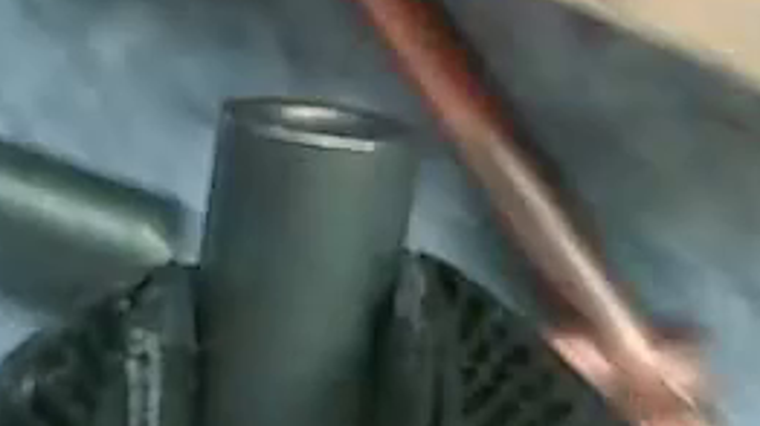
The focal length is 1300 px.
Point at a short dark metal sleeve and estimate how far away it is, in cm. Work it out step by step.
Location: (311, 178)
Edges: (195, 299), (379, 327)
Size in pixels = sqrt((379 - 195)^2 + (327 - 299)^2) = 186 px
Real size: about 1.6 cm
Depth = focal length * real size / size in pixels = 1300 * 1.6 / 186 = 11.2 cm
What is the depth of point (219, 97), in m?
0.184
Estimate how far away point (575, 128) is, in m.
0.179
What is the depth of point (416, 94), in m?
0.178
